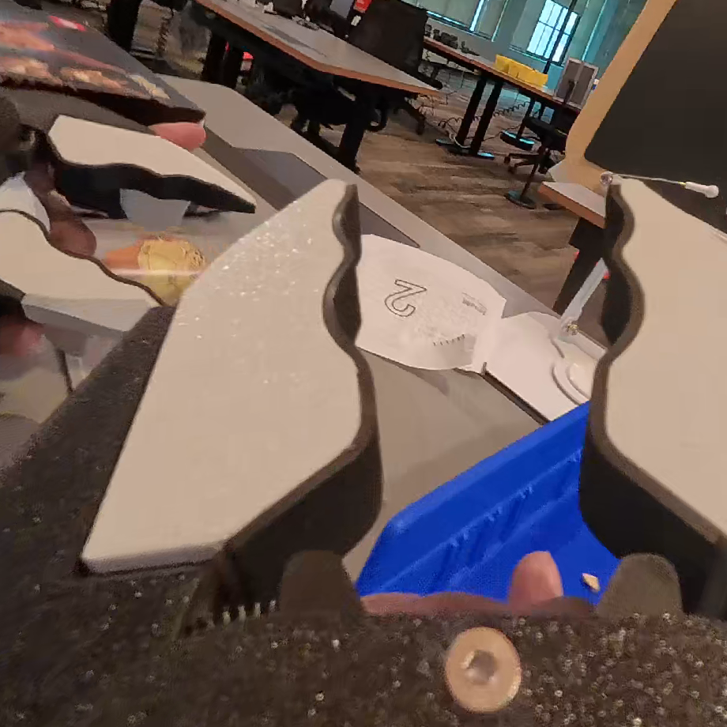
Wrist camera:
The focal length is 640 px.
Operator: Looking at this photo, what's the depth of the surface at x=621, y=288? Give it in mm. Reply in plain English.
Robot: In camera coordinates, the surface at x=621, y=288 has a depth of 92 mm.
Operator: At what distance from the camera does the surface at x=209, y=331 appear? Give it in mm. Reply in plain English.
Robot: The depth of the surface at x=209, y=331 is 92 mm.
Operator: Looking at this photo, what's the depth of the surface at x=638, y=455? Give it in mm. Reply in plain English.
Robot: The z-distance from the camera to the surface at x=638, y=455 is 70 mm.
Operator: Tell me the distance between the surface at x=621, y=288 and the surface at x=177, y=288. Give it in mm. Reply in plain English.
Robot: The segment joining the surface at x=621, y=288 and the surface at x=177, y=288 has a length of 364 mm.
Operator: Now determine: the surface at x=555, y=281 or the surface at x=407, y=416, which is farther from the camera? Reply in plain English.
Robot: In terms of distance to the camera, between the surface at x=555, y=281 and the surface at x=407, y=416 the larger belongs to the surface at x=555, y=281.
